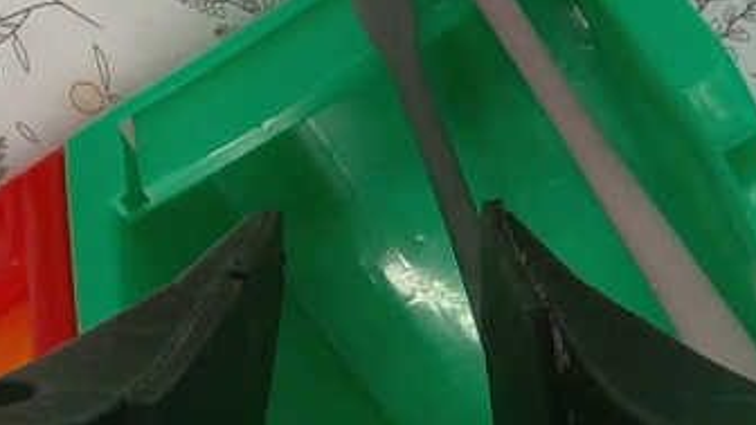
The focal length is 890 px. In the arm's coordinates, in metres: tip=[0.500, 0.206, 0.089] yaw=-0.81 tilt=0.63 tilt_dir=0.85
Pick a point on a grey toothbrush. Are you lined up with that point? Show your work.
Grey toothbrush: at (415, 93)
Going straight down, the gripper lands at: (400, 127)
Error right in the picture ~ 0.005 m
Error up in the picture ~ 0.019 m
Picture right, in the arm's axes = (cos(yaw), sin(yaw)) = (cos(-0.81), sin(-0.81)) = (0.689, -0.724)
Picture up, in the arm's axes = (-sin(yaw), cos(yaw)) = (0.724, 0.689)
Move = error right * picture right + error up * picture up = 0.005 * (0.689, -0.724) + 0.019 * (0.724, 0.689) = (0.017, 0.009) m
Target = tip + move = (0.500, 0.206) + (0.017, 0.009) = (0.517, 0.215) m
Length of the move = sqrt(0.017**2 + 0.009**2) = 0.019 m
Lined up (within 0.02 m)? 0.019 < 0.02, so yes
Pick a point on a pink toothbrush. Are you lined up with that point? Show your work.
Pink toothbrush: at (570, 124)
Going straight down, the gripper lands at: (400, 127)
Error right in the picture ~ 0.034 m
Error up in the picture ~ 0.012 m
Picture right, in the arm's axes = (cos(yaw), sin(yaw)) = (cos(-0.81), sin(-0.81)) = (0.689, -0.724)
Picture up, in the arm's axes = (-sin(yaw), cos(yaw)) = (0.724, 0.689)
Move = error right * picture right + error up * picture up = 0.034 * (0.689, -0.724) + 0.012 * (0.724, 0.689) = (0.032, -0.016) m
Target = tip + move = (0.500, 0.206) + (0.032, -0.016) = (0.532, 0.190) m
Length of the move = sqrt(0.032**2 + (-0.016)**2) = 0.036 m
Lined up (within 0.02 m)? 0.036 >= 0.02, so no
